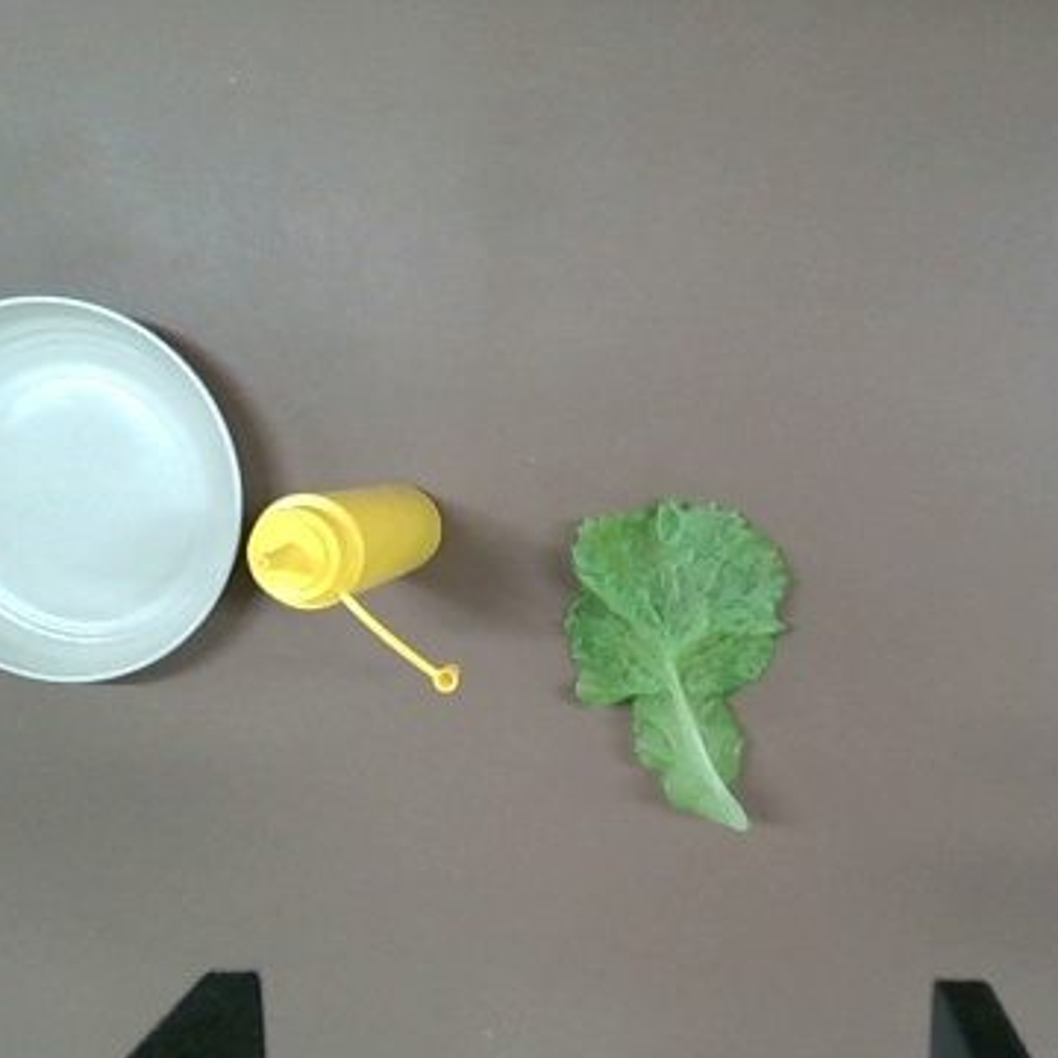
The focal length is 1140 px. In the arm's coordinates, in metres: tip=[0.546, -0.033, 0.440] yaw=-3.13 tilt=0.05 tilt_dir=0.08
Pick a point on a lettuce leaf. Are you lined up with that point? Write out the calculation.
Lettuce leaf: pixel (677, 624)
Spot straight below the gripper: (694, 610)
Offset right in the image ~ -0.008 m
Offset up in the image ~ -0.007 m
Image right, in the arm's axes = (cos(yaw), sin(yaw)) = (cos(-3.13), sin(-3.13)) = (-1.000, -0.012)
Image up, in the arm's axes = (-sin(yaw), cos(yaw)) = (0.012, -1.000)
Move = offset right * image right + offset up * image up = -0.008 * (-1.000, -0.012) + (-0.007) * (0.012, -1.000) = (0.008, 0.007) m
New position = tip + move = (0.546, -0.033) + (0.008, 0.007) = (0.554, -0.026) m
Distance to move = sqrt(0.008**2 + 0.007**2) = 0.011 m
Lined up (within 0.02 m)? 0.011 < 0.02, so yes
